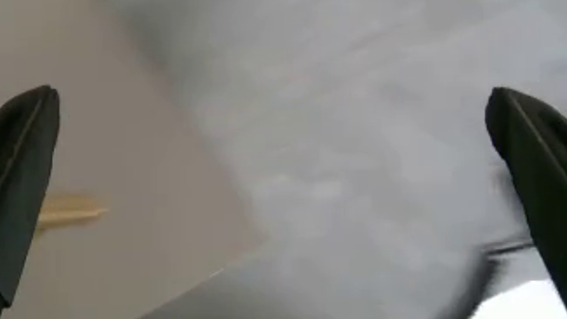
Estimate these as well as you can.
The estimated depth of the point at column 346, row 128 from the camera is 741 millimetres.
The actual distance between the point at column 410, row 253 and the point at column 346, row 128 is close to 174 millimetres.
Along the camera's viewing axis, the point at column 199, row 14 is 772 millimetres out.
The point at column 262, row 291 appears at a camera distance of 745 millimetres.
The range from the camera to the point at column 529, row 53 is 721 millimetres.
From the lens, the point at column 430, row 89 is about 733 millimetres away.
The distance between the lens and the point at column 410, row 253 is 724 millimetres.
